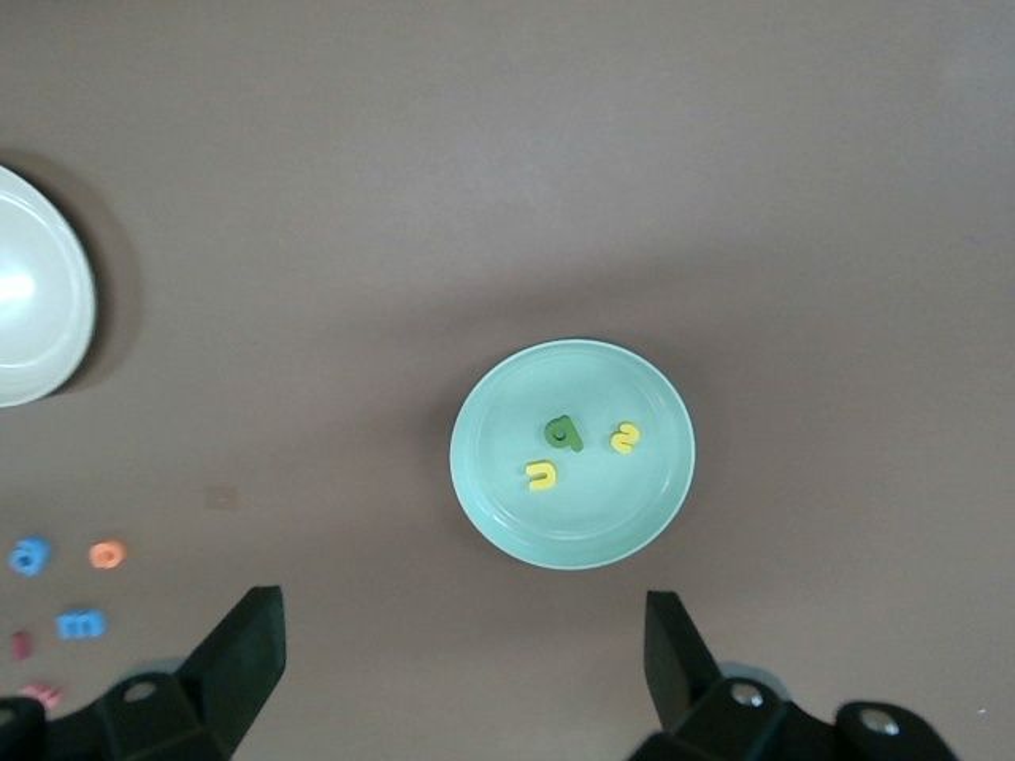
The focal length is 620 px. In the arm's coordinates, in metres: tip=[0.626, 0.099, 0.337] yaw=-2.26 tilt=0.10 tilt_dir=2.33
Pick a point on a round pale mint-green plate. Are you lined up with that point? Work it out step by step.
Round pale mint-green plate: at (611, 500)
Going straight down, the gripper lands at: (498, 369)
Error right in the image ≈ 0.093 m
Error up in the image ≈ -0.118 m
Image right, in the arm's axes = (cos(yaw), sin(yaw)) = (cos(-2.26), sin(-2.26)) = (-0.636, -0.772)
Image up, in the arm's axes = (-sin(yaw), cos(yaw)) = (0.772, -0.636)
Move = error right × image right + error up × image up = 0.093 × (-0.636, -0.772) + (-0.118) × (0.772, -0.636) = (-0.150, 0.003) m
New position = tip + move = (0.626, 0.099) + (-0.150, 0.003) = (0.476, 0.102) m
Length of the move = √((-0.150)² + 0.003²) = 0.150 m
Lined up (within 0.02 m)? 0.150 ≥ 0.02, so no
